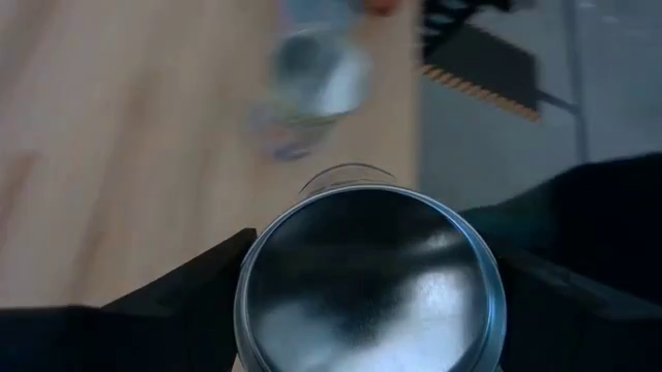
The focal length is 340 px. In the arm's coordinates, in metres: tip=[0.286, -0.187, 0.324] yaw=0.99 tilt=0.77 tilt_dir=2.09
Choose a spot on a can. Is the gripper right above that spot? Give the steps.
Can: at (368, 274)
Spot straight below the gripper: (364, 248)
Gap right in the image: about -0.008 m
Gap up in the image: about -0.010 m
Image right, in the arm's axes = (cos(yaw), sin(yaw)) = (cos(0.99), sin(0.99)) = (0.549, 0.836)
Image up, in the arm's axes = (-sin(yaw), cos(yaw)) = (-0.836, 0.549)
Move = gap right * image right + gap up * image up = -0.008 * (0.549, 0.836) + (-0.010) * (-0.836, 0.549) = (0.004, -0.012) m
Target = tip + move = (0.286, -0.187) + (0.004, -0.012) = (0.290, -0.199) m
Distance to move = sqrt(0.004^2 + (-0.012)^2) = 0.013 m
Lined up (within 0.02 m)? 0.013 < 0.02, so yes
